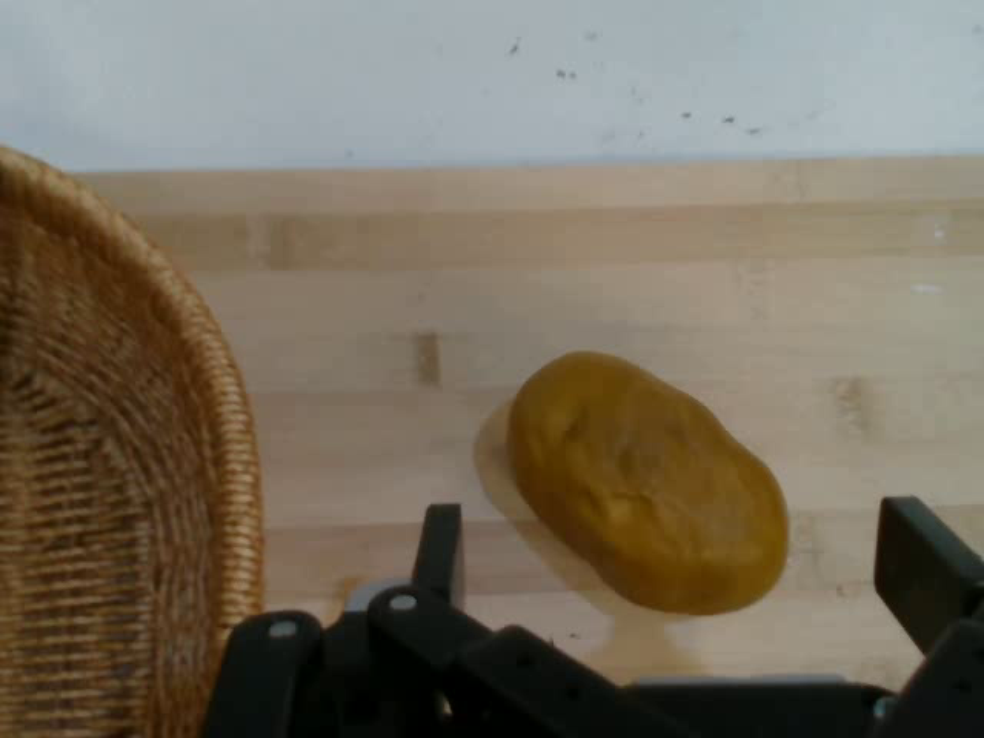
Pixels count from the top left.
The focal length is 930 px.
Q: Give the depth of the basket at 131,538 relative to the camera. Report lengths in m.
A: 0.298 m.
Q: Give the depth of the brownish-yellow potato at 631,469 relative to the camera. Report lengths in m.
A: 0.262 m.
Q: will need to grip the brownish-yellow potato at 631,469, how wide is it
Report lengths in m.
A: 0.056 m.
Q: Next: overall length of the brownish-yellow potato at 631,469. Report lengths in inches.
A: 3.6 in.
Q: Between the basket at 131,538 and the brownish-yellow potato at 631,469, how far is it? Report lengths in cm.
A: 16.0 cm.
